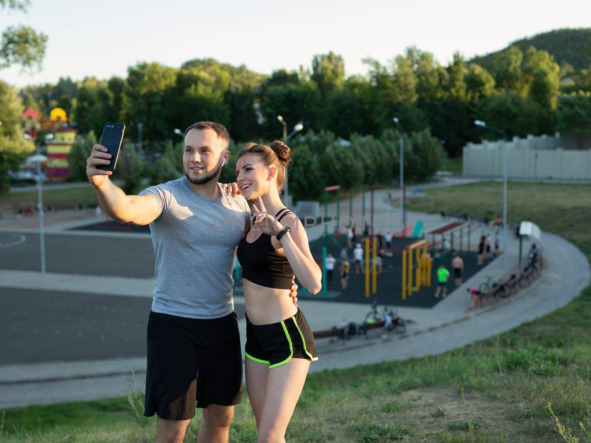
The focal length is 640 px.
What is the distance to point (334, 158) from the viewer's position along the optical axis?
56.0 metres

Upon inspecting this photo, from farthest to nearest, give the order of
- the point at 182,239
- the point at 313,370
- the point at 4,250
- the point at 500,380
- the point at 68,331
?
1. the point at 4,250
2. the point at 68,331
3. the point at 313,370
4. the point at 500,380
5. the point at 182,239

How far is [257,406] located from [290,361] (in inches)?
16.4

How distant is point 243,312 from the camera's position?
22585 millimetres

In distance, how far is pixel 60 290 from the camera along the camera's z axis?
88.1 feet

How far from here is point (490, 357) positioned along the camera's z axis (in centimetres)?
980

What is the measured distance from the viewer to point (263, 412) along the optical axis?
404 cm

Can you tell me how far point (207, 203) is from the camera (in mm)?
4167

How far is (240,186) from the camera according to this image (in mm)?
4343

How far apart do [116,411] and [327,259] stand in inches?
558

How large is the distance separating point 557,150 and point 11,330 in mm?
55129

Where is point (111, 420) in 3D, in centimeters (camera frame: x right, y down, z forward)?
(-356, 385, 1249)

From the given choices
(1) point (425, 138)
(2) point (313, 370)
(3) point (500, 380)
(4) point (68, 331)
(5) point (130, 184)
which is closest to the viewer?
(3) point (500, 380)

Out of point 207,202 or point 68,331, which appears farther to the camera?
point 68,331

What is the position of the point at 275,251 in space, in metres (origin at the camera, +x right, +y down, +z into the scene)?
(-0.13, 0.19, 4.15)

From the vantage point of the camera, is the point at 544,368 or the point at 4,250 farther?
the point at 4,250

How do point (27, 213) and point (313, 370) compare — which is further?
point (27, 213)

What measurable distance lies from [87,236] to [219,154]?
40.8 m

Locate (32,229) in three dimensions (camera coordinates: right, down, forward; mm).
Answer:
(-18689, 589, 46071)

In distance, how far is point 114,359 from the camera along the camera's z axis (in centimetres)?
1797

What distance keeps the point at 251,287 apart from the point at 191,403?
2.72 feet

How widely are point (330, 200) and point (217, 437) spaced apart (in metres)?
53.0

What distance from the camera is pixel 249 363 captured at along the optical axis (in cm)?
429
